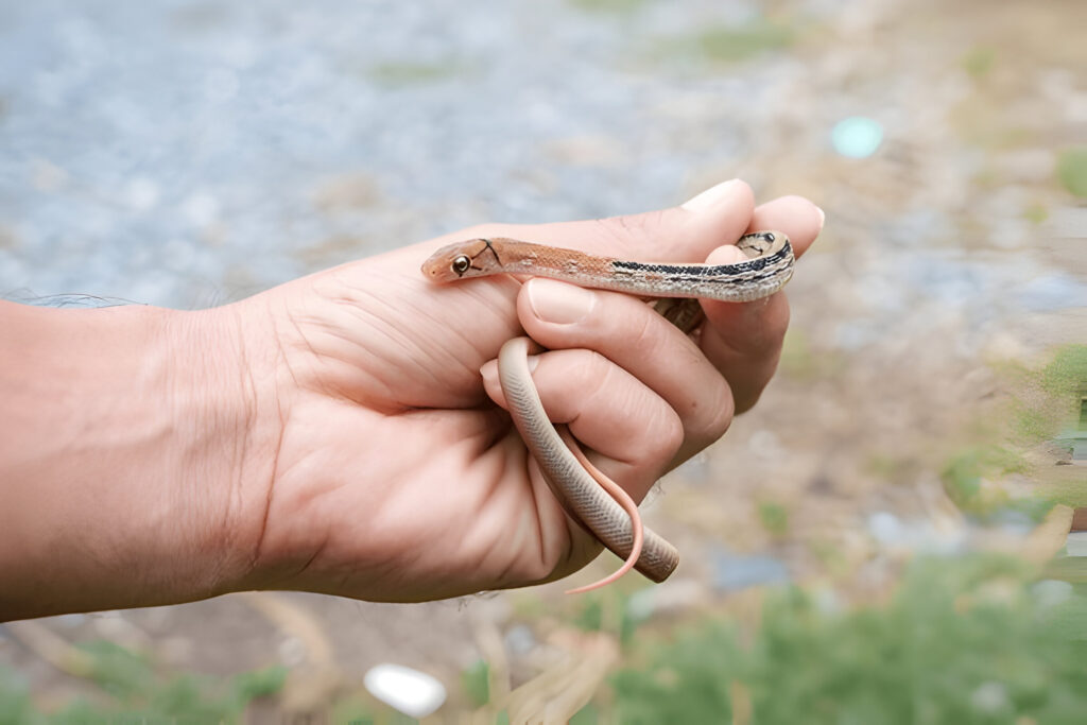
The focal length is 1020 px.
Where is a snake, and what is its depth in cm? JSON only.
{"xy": [523, 394], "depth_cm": 22.2}
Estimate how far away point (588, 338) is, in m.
0.232
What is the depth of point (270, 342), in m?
0.237
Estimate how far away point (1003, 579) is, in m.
0.326
